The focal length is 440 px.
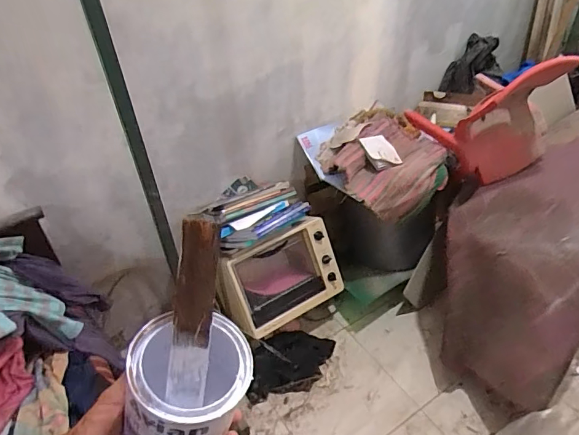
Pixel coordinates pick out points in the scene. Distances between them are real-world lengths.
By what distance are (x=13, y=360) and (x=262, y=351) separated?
82.0 cm

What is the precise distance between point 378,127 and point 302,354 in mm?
909

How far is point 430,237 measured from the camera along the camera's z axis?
5.775ft

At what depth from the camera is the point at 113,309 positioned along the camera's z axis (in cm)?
147.2

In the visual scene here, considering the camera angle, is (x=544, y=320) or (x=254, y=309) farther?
(x=254, y=309)

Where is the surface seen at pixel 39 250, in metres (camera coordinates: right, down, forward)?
(-0.689, 0.091, 1.200)

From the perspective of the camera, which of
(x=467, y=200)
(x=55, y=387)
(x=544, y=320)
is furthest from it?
(x=467, y=200)

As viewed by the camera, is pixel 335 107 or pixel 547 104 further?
pixel 547 104

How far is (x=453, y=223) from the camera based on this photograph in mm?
1477

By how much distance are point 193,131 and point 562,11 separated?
1746 millimetres

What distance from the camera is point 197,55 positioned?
1.300m

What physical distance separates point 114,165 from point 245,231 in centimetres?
45.0

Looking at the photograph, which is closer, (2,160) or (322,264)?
(2,160)

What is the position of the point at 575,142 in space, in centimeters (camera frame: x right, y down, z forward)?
(113.6, -29.8, 172.9)

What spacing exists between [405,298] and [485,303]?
0.412 m

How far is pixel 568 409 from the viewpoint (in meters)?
1.442

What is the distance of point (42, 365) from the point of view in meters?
0.977

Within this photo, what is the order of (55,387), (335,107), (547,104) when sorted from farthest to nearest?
1. (547,104)
2. (335,107)
3. (55,387)

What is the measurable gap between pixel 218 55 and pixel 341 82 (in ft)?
1.620

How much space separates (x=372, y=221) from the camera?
1779mm

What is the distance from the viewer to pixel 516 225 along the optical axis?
4.645ft

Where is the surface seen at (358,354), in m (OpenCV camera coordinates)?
(0.261, 0.522, 1.659)

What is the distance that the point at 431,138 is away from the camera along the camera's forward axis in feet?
5.475
